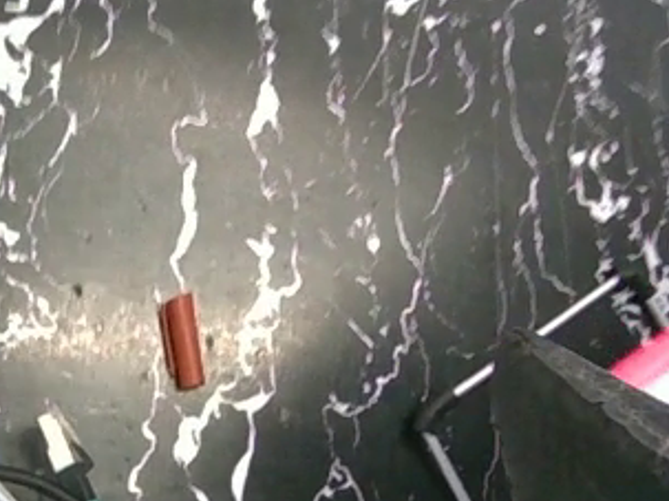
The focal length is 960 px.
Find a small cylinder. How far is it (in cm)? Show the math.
Location: (179, 336)
Opposite edges: (175, 296), (188, 390)
Size in the image = √((188 − 175)² + (390 − 296)²) = 95 px
Physical size ≈ 4.2 cm
Depth = focal length × physical size ÷ size in the image = 960 × 4.2 ÷ 95 = 42.4 cm
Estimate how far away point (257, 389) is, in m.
0.434
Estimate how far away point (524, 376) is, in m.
0.134
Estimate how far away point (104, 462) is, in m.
0.409
